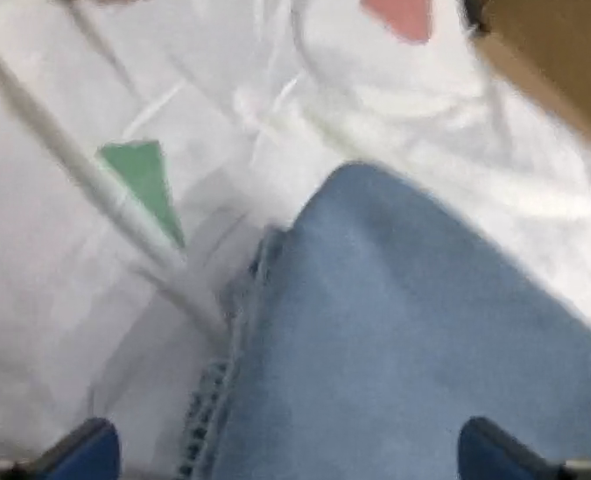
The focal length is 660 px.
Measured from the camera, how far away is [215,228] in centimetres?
30.3

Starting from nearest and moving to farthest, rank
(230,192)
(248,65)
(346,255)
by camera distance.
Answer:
(346,255) → (230,192) → (248,65)

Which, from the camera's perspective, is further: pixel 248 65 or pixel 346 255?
pixel 248 65

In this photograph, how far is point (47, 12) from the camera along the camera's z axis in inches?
13.22

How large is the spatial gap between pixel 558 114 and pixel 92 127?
0.49m

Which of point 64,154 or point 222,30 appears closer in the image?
point 64,154

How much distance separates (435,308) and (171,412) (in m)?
0.12

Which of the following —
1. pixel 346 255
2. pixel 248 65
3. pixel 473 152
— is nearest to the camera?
pixel 346 255

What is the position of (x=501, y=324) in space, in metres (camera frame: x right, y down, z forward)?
(0.092, 0.037, 0.280)

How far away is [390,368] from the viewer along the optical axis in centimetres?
24.5

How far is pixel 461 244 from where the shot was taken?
0.29 meters

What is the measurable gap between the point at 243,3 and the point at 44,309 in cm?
25.1

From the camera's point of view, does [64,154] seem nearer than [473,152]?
Yes

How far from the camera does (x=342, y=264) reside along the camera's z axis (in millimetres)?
261

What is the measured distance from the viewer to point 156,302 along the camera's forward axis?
267 millimetres

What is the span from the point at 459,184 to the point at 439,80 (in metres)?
0.09

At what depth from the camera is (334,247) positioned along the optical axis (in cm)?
26.4

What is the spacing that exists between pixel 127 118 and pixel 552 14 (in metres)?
0.52

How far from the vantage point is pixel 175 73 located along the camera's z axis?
0.35 meters

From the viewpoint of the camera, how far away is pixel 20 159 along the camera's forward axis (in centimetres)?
27.8

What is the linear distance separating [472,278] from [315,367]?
0.09 meters

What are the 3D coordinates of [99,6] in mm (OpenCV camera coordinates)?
(-114, -138, 353)

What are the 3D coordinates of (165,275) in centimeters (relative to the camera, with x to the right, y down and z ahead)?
(-5.5, 1.5, 27.4)
